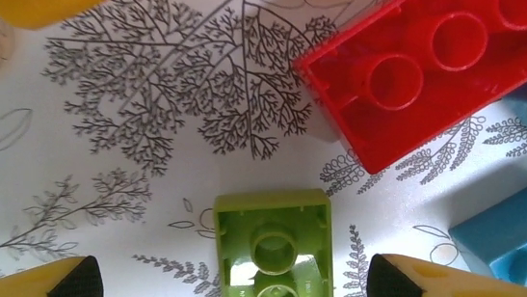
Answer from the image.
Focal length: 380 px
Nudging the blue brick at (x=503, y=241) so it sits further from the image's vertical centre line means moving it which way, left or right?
right
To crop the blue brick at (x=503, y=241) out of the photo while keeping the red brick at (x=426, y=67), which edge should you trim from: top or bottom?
bottom
